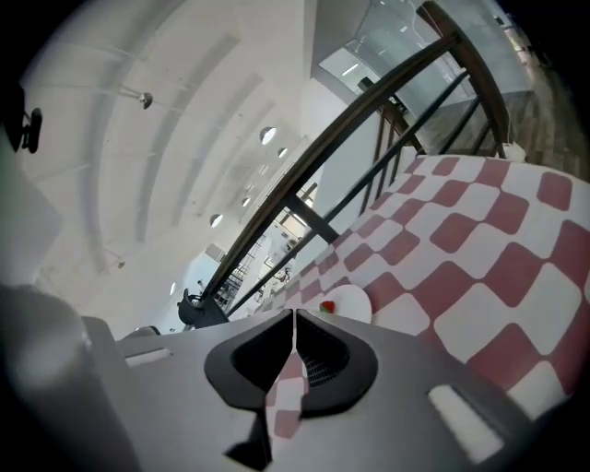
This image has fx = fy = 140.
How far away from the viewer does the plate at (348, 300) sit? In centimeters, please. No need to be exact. 28 centimeters
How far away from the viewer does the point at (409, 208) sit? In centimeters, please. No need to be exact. 29 centimeters
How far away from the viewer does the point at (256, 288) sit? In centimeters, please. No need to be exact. 73 centimeters
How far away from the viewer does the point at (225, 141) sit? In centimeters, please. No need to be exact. 329 centimeters
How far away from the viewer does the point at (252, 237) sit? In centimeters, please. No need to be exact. 58 centimeters
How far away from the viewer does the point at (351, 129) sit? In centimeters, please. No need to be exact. 40 centimeters
